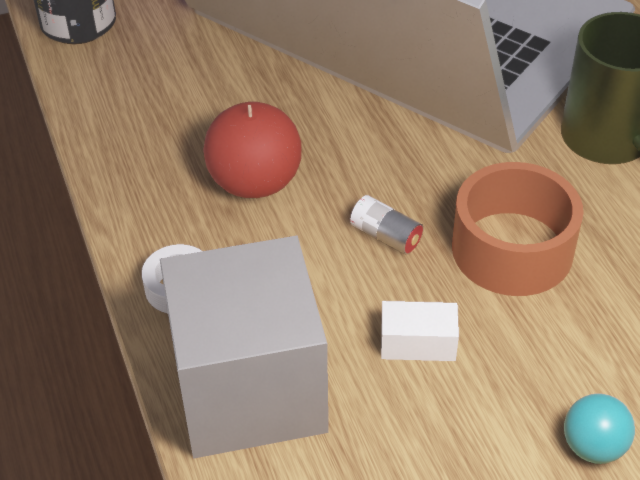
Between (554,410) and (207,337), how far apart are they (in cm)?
24.5

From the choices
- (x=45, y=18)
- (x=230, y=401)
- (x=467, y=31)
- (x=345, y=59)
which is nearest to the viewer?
(x=230, y=401)

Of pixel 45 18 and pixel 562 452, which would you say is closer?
pixel 562 452

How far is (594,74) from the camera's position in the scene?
0.88 metres

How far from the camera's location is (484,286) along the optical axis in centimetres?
84.1

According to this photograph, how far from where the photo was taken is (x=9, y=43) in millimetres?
2183

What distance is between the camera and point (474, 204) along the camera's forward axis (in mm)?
869

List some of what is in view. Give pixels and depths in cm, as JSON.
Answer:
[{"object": "box", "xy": [247, 345], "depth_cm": 68.7}]

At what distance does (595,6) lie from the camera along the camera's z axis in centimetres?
105.1

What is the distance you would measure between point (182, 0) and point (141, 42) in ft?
0.23

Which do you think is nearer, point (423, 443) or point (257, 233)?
point (423, 443)

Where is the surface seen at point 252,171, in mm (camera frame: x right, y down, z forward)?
(-51, -51, 862)

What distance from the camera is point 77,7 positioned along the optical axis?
1.01 metres

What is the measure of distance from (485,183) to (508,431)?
0.645 ft

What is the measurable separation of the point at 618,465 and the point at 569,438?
0.137 feet

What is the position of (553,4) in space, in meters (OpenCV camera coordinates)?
(0.214, -0.216, 1.054)

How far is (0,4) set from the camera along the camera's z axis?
222.9 centimetres

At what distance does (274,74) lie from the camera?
3.317 ft
